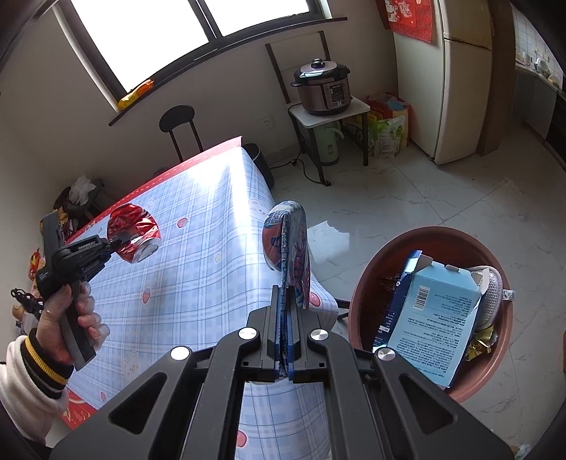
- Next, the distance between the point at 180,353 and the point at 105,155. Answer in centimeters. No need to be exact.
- 160 cm
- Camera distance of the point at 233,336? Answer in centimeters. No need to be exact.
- 8 cm
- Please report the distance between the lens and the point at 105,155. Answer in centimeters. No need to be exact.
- 103 cm
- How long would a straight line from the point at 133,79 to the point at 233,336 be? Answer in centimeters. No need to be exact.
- 155 cm
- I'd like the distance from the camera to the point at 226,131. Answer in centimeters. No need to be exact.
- 125 cm
